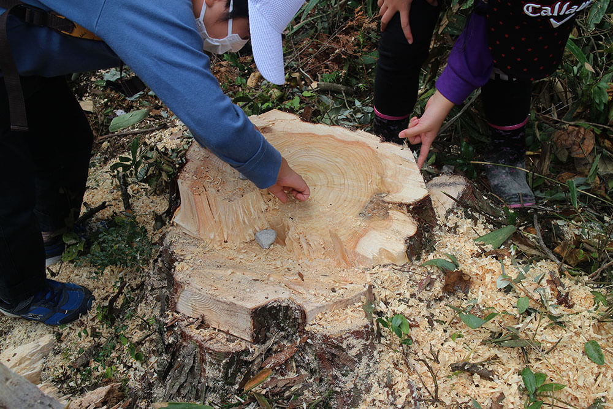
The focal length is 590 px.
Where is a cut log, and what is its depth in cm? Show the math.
Location: (303, 230)
Opposite edges: (176, 278), (417, 170)
Size in pixels = √((417 − 176)² + (278 − 170)²) = 264 px
Actual size ≈ 48.6 cm
Distance = focal length × actual size ÷ size in pixels = 590 × 48.6 ÷ 264 = 108.6 cm
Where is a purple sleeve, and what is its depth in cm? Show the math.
Location: (466, 62)
Opposite edges: (453, 102), (483, 16)
Size in pixels = √((483 − 453)² + (102 − 16)²) = 91 px
Actual size ≈ 18.1 cm
Distance = focal length × actual size ÷ size in pixels = 590 × 18.1 ÷ 91 = 117.4 cm
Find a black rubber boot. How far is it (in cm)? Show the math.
Location: (507, 167)
Opposite edges: (501, 130), (515, 206)
Size in pixels = √((515 − 501)² + (206 − 130)²) = 77 px
Actual size ≈ 17.7 cm
Distance = focal length × actual size ÷ size in pixels = 590 × 17.7 ÷ 77 = 135.6 cm
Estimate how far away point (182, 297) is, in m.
1.016
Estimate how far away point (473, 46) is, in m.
1.162
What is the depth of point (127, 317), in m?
1.218
